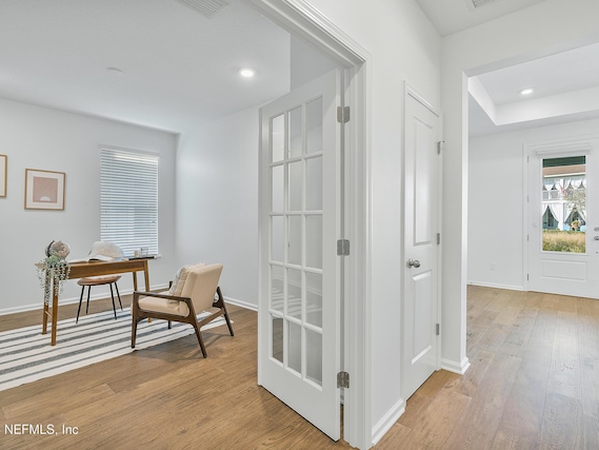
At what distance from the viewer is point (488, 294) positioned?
16.6 feet

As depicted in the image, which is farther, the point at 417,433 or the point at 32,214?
the point at 32,214

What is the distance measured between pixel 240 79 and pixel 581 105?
465 centimetres

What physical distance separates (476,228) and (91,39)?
6.11 meters

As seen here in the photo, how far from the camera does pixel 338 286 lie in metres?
1.72

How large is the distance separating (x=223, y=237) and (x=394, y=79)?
3.50 metres

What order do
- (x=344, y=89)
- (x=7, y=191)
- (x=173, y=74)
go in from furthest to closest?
(x=7, y=191)
(x=173, y=74)
(x=344, y=89)

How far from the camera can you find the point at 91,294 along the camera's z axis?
15.6 ft

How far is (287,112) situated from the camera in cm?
203

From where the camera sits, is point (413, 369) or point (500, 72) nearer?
point (413, 369)

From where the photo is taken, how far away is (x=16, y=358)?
9.03 ft

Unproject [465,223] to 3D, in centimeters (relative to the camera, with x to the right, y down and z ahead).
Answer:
(138, -1, 260)

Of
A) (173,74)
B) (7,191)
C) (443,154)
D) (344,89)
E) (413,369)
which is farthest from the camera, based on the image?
(7,191)

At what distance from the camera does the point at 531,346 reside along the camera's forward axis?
9.92 feet

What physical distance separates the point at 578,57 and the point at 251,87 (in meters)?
3.65

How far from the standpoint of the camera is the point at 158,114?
4.64 meters

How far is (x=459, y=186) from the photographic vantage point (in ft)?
8.15

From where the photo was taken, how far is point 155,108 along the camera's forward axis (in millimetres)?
4372

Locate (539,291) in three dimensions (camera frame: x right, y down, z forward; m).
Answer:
(3.94, 1.09, 5.15)

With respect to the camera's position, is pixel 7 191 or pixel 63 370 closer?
pixel 63 370

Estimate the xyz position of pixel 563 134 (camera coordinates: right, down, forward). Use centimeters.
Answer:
(410, -140, 487)

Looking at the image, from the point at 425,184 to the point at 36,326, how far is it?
4.41 meters

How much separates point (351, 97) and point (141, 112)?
3.94m
